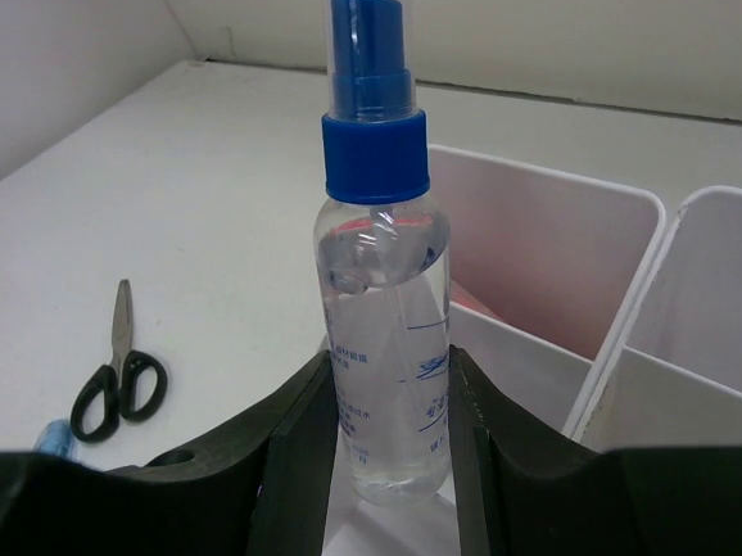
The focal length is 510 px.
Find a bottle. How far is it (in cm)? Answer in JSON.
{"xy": [380, 230], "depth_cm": 10.3}
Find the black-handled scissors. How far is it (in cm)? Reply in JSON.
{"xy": [116, 378], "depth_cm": 34.4}
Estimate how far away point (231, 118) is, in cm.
57.5
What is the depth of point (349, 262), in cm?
10.6
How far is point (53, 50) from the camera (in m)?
0.668
